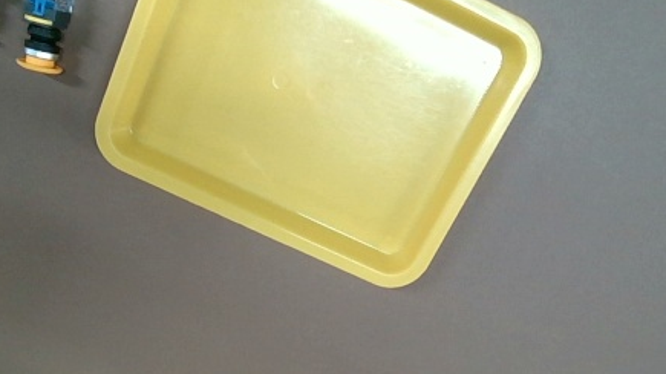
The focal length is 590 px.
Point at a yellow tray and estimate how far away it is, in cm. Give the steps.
Pixel: (308, 85)
Opposite edges: (137, 1), (478, 172)
Apparent size = sqrt((478 - 137)^2 + (172 - 1)^2) = 381 px
True size: about 32.9 cm
Distance from the camera = focal length * true size / apparent size = 590 * 32.9 / 381 = 50.9 cm
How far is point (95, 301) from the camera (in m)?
0.61
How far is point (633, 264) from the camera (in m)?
0.57
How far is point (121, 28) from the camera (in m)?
0.53
